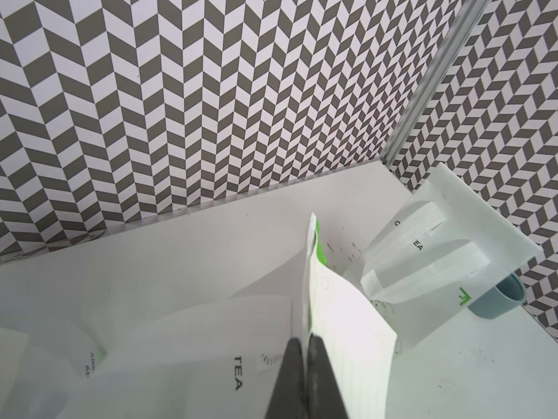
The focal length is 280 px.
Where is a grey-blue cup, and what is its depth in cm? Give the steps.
Pixel: (508, 295)
Endpoints: (477, 315), (523, 284)
Apparent span = sqrt((523 - 477)^2 + (315 - 284)^2) = 55 px
Real span ≈ 9.3 cm
Depth = focal length * real span / apparent span = 280 * 9.3 / 55 = 47.3 cm
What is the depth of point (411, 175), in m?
0.762
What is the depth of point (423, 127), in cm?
70.6
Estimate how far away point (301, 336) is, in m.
0.089
